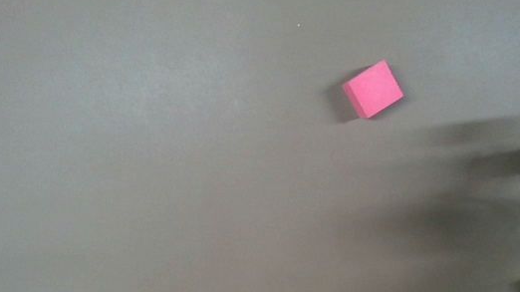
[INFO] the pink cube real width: 6.7 centimetres
